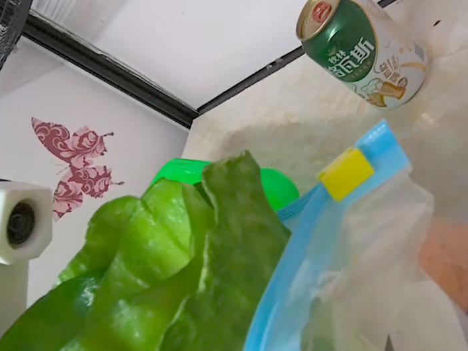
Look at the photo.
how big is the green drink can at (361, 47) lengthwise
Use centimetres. around 12 centimetres
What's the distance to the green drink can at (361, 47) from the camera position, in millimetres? around 365 millimetres
